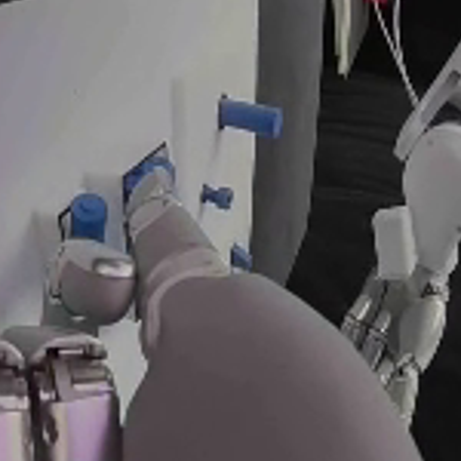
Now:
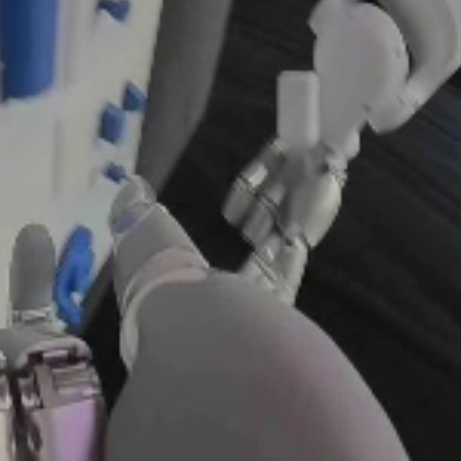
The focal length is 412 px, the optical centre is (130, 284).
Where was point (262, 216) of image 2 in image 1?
[373, 346]
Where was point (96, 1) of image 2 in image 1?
[201, 195]
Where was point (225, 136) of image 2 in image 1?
[333, 246]
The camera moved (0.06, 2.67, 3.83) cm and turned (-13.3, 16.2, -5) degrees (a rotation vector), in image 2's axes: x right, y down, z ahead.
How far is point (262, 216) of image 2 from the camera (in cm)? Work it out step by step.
Match in image 1: (373, 346)
Lens distortion: too large to triangulate
Depth by eye ≈ 36.9 cm
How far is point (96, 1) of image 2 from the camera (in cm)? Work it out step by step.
Match in image 1: (201, 195)
Lens distortion: too large to triangulate
Depth by eye ≈ 23.0 cm
